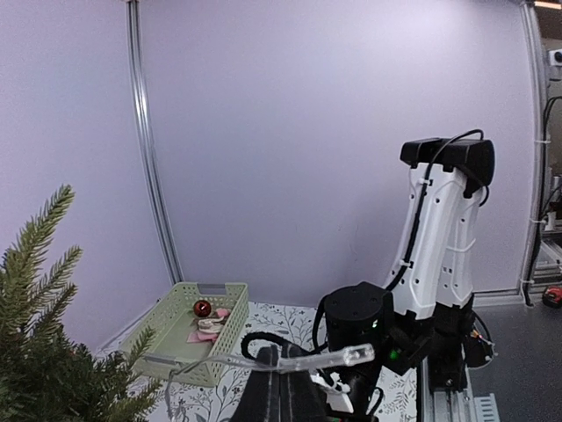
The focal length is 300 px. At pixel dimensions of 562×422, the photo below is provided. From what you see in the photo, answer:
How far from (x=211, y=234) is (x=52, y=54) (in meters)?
0.662

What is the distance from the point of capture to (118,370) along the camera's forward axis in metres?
0.223

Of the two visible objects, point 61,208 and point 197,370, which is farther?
point 197,370

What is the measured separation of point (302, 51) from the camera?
0.627 m

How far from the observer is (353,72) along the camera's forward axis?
1.983 ft

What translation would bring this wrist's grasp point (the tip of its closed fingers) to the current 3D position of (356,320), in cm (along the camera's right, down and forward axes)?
(6.9, 4.9, 15.3)

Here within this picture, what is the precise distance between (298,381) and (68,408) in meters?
0.206

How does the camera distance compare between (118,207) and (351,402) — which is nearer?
(351,402)

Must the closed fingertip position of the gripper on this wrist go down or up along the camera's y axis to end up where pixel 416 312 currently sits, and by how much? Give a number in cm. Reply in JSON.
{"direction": "down", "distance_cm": 6.6}

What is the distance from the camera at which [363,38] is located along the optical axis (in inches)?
22.55

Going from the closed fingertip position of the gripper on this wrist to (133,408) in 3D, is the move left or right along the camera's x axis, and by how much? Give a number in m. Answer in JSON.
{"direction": "left", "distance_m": 0.120}

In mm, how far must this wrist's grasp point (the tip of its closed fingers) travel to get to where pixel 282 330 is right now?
610

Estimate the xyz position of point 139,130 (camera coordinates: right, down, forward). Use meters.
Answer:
(-0.416, -0.229, 0.812)

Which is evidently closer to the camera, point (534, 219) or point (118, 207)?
point (534, 219)

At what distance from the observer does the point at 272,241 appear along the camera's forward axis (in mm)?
795

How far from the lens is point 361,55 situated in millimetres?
586

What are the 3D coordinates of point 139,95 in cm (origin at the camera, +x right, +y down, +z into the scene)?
(-41.6, -33.4, 78.8)

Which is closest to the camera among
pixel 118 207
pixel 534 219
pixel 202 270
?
pixel 534 219

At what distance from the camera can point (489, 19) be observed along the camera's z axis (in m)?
0.453

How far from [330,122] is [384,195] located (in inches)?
8.16

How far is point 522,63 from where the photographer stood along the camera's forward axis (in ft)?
1.489

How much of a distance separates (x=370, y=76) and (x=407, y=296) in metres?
0.486

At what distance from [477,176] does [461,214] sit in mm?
70

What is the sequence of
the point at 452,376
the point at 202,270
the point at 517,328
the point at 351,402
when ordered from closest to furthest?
the point at 351,402, the point at 452,376, the point at 517,328, the point at 202,270

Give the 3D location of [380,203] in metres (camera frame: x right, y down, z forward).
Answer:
(0.238, -0.008, 0.669)

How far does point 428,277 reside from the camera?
30.7 cm

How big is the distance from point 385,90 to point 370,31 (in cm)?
13.9
